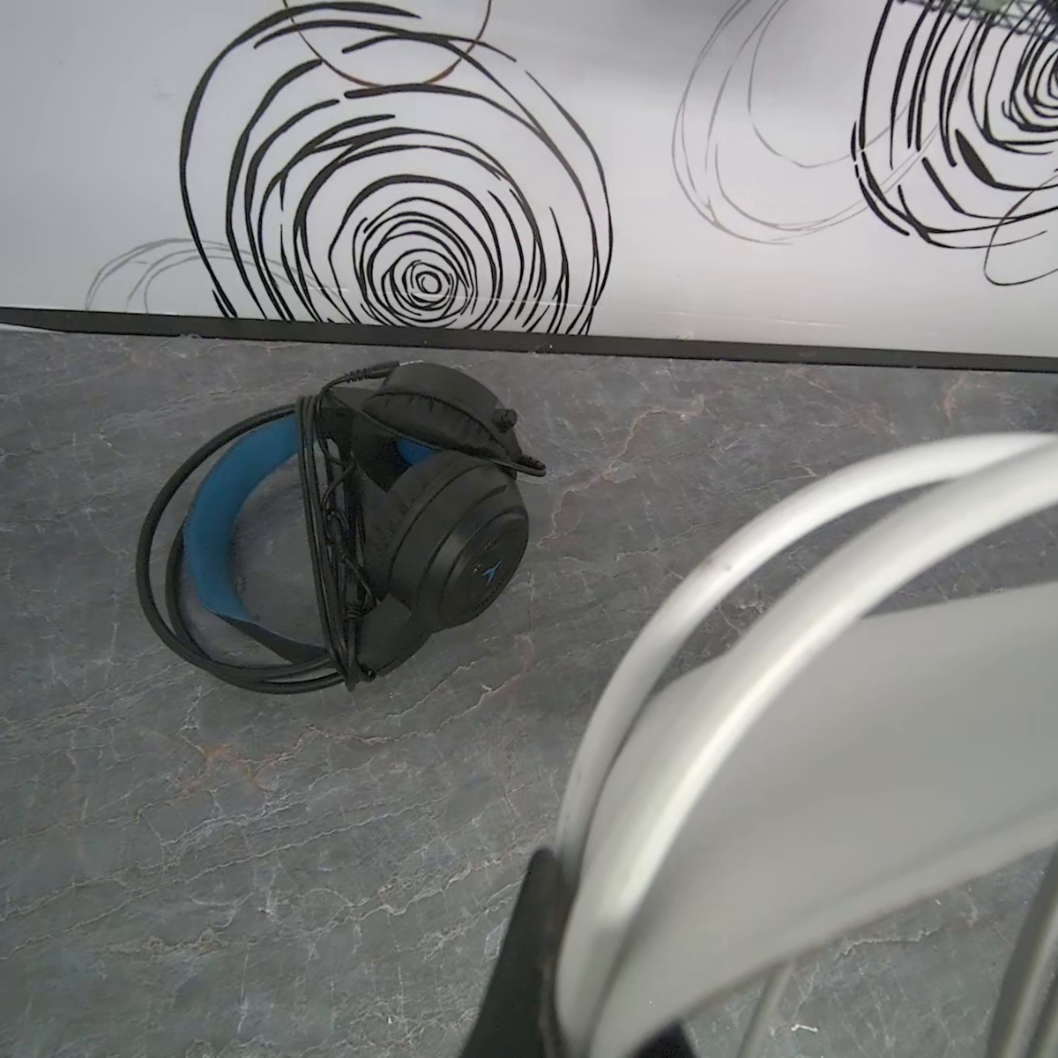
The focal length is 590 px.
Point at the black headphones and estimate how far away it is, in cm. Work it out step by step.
Position in the image: (399, 443)
Endpoints: (277, 408), (403, 660)
Apparent size = sqrt((403 - 277)**2 + (660 - 408)**2) = 282 px
True size ~ 17.5 cm
Distance from the camera = focal length * true size / apparent size = 590 * 17.5 / 282 = 36.6 cm
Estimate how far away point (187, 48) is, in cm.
34.4
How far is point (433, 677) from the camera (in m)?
0.367
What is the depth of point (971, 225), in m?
0.513
